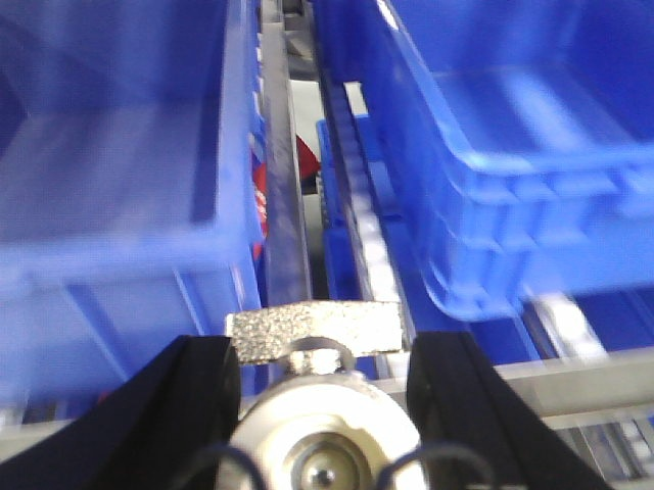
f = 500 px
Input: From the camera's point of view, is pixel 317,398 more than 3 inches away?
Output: yes
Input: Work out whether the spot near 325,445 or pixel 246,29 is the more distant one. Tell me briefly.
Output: Pixel 246,29.
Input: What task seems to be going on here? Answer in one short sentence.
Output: A gripper seems to be handling a shiny metallic item near some bins.
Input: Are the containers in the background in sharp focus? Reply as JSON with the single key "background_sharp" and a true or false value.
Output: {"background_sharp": false}
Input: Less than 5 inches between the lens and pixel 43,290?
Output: no
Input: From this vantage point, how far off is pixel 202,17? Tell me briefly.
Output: Depth: 23.3 inches.
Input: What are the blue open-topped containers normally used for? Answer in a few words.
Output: Storing or carrying items
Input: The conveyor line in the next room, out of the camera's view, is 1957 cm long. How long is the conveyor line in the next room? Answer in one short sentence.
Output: The conveyor line in the next room is 1957 cm long.
